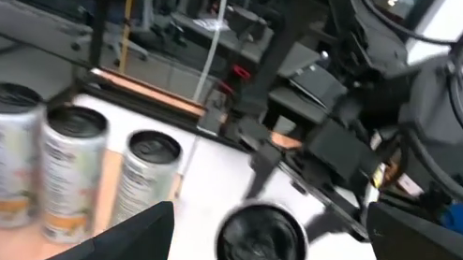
Q1. Which side of the image would the black can at pixel [261, 243] move toward on its way to the plain silver can at pixel [154, 150], the left or the right?
1) right
2) left
A1. 2

Q2. The black can at pixel [261, 243] is fixed. To meet it, should the plain silver can at pixel [154, 150] go farther from the camera or closer to the camera? Choose one of those two.
1) farther
2) closer
A2. 2

Q3. Direction in the image for moving the plain silver can at pixel [154, 150] to the black can at pixel [261, 243]? Choose up or down.
1) up
2) down
A3. 2

